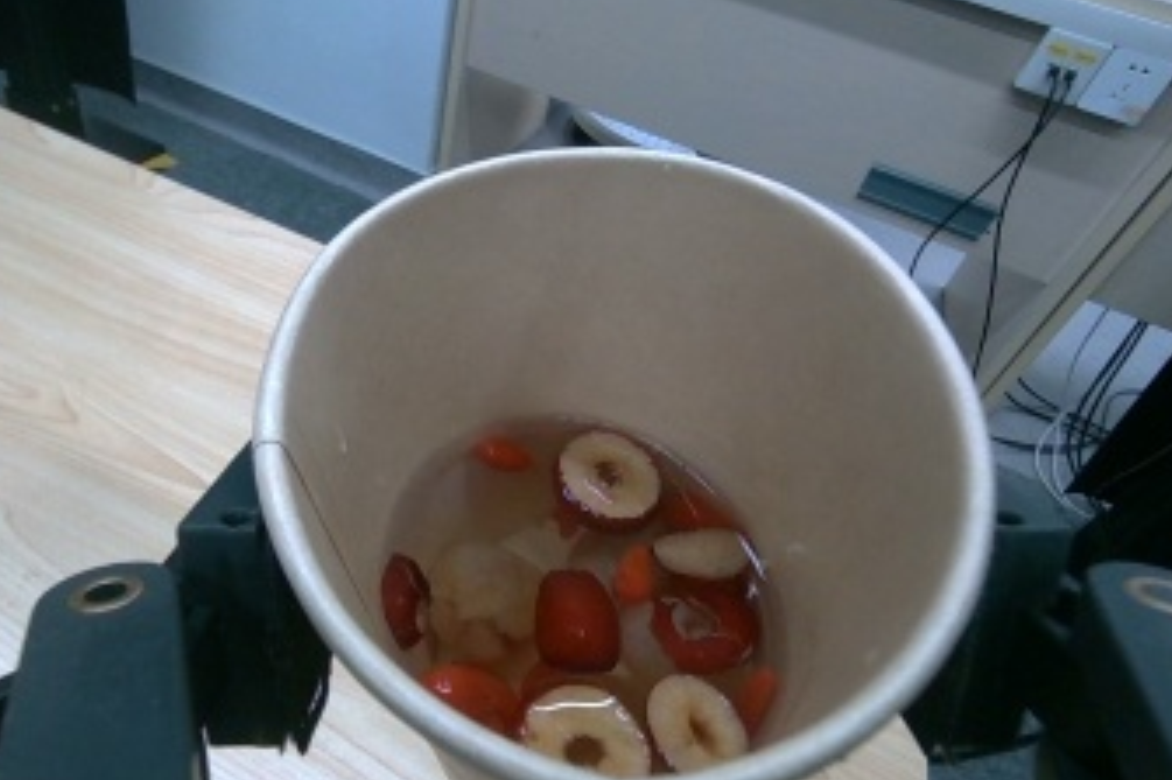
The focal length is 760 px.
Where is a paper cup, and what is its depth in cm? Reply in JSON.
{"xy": [627, 498], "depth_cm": 12.2}
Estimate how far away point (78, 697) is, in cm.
5.4
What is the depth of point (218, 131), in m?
1.758
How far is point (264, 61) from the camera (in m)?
1.634
